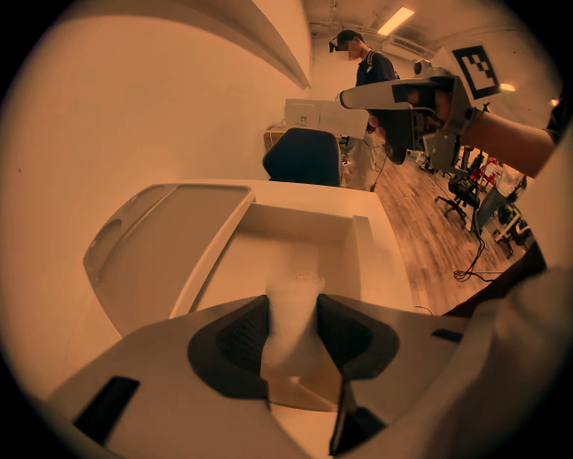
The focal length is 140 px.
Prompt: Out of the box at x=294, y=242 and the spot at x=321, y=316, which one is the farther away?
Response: box at x=294, y=242

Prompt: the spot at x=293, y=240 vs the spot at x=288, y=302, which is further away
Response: spot at x=293, y=240

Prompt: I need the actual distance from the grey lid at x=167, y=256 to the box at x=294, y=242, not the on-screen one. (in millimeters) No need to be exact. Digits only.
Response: 145

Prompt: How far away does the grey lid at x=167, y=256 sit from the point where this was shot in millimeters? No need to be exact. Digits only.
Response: 96

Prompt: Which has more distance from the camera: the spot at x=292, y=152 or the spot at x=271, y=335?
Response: spot at x=292, y=152

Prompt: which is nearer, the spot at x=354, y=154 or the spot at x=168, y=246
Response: spot at x=168, y=246

